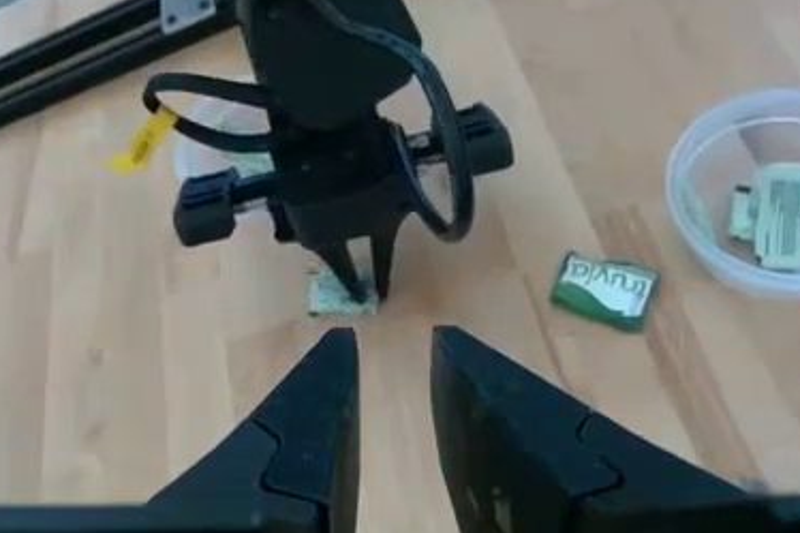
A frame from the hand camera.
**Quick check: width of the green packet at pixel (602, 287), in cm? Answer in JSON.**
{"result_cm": 4.7}

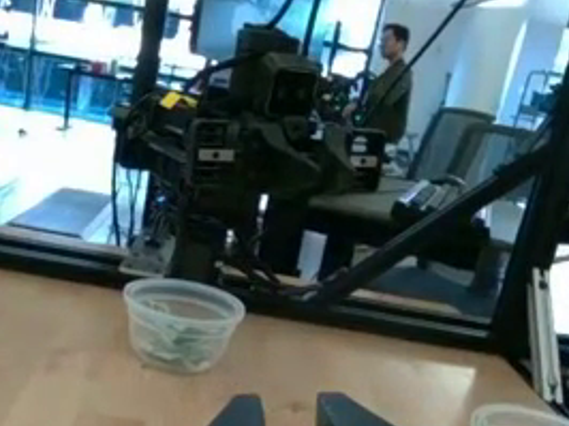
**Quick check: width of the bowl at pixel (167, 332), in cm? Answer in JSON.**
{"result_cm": 9.1}

